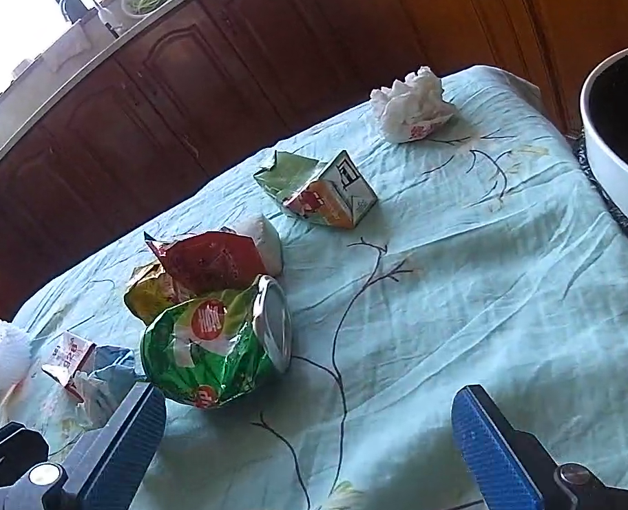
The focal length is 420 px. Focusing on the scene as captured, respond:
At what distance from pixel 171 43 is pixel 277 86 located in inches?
16.58

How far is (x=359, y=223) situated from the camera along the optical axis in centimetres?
29.0

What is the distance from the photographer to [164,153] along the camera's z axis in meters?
1.452

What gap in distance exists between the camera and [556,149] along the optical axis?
0.228 meters

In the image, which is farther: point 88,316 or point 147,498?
point 88,316

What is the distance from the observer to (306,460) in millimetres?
178

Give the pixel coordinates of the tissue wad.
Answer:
[410, 107]

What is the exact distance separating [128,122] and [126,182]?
22.5 cm

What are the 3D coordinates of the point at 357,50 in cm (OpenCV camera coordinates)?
(16.1, -74.3, 141.2)

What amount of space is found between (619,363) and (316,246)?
20.9 cm

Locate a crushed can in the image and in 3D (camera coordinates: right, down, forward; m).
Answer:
[273,324], at (-0.021, 0.036, 0.216)

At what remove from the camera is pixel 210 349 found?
0.229 metres

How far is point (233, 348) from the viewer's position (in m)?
0.220

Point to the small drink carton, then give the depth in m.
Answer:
[331, 193], 0.275 m

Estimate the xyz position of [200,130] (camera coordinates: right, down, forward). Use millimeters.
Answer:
(-408, -455, 1461)

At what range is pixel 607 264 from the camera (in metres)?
0.162

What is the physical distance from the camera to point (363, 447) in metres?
0.167

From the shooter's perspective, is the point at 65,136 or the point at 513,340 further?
the point at 65,136

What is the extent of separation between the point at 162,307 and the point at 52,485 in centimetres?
24.7

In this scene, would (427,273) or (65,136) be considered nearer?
(427,273)
